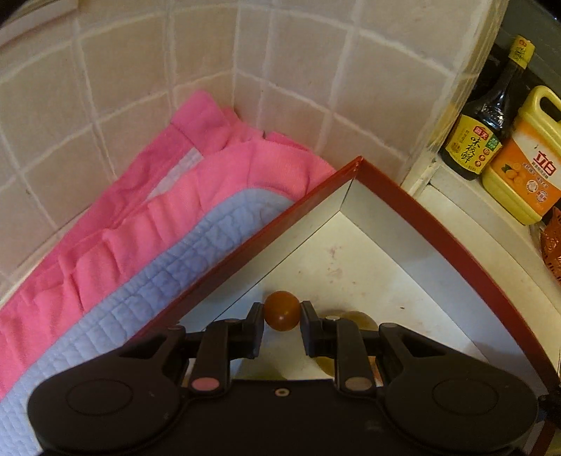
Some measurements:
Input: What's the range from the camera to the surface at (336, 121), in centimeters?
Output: Looks like 19.3 cm.
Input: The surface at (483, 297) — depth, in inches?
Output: It's roughly 5.6 in from the lens.
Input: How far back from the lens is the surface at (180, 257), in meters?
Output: Looks like 0.206 m.
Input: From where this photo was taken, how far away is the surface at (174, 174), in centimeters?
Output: Its depth is about 22.2 cm.
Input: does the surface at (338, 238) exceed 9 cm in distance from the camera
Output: Yes
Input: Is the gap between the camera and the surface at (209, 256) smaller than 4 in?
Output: No
